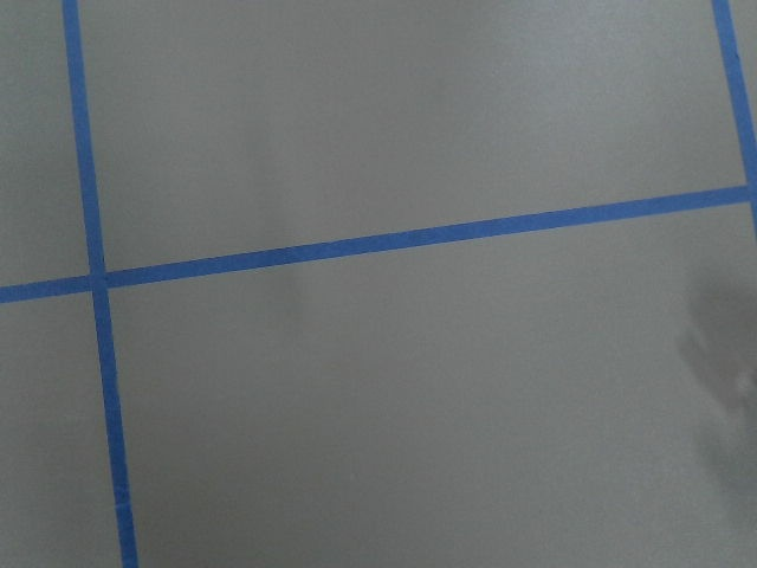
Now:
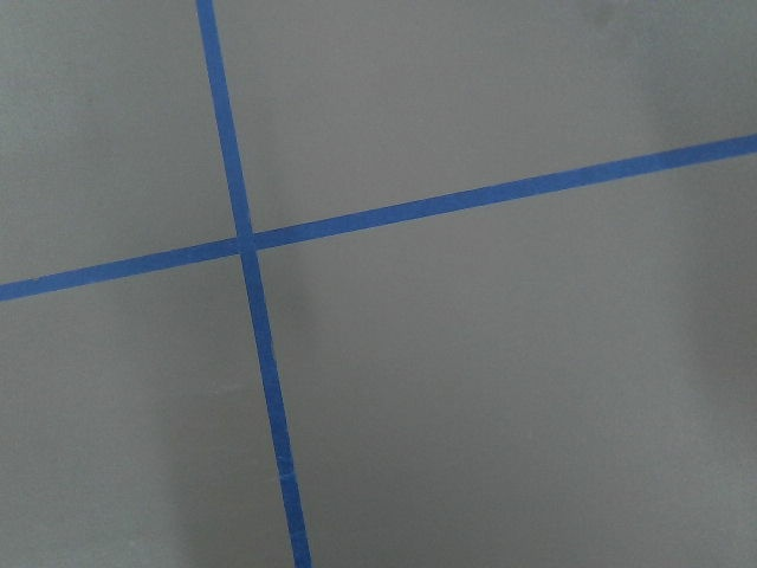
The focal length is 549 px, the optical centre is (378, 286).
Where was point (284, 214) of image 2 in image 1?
[136, 256]
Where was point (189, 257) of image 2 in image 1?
[43, 291]
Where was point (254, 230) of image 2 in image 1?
[106, 269]
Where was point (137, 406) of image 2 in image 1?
out of view
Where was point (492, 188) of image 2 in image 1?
[329, 245]
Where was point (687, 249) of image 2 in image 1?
[501, 311]
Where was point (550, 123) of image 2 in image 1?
[385, 189]
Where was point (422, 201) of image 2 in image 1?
[265, 252]
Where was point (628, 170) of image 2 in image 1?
[452, 237]
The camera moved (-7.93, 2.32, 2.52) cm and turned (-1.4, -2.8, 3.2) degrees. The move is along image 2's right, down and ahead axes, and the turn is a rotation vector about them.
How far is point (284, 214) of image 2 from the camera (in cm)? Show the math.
Match in image 1: (136, 256)
Lens distortion: small
Without the rotation = (136, 256) rotated by (1.4, 2.8, -3.2) degrees = (165, 256)
Shift in x = 165 − 284 = -119 px
Pixels from centre = 165 − 378 = -213 px
Depth = (focal length × move right − pixels from centre × move ahead) ÷ shift = (549 × (-7.93) − (-213) × 2.52) ÷ (-119) = (-4353.57 − (-536.76)) ÷ (-119) = -3816.81 ÷ (-119) = 32.1 cm
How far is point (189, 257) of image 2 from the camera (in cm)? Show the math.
Match in image 1: (43, 291)
Lens distortion: small
Without the rotation = (43, 291) rotated by (1.4, 2.8, -3.2) degrees = (79, 295)
Shift in x = 79 − 189 = -110 px
Pixels from centre = 79 − 378 = -299 px
Depth = (focal length × move right − pixels from centre × move ahead) ÷ shift = (549 × (-7.93) − (-299) × 2.52) ÷ (-110) = (-4353.57 − (-753.48)) ÷ (-110) = -3600.09 ÷ (-110) = 32.7 cm
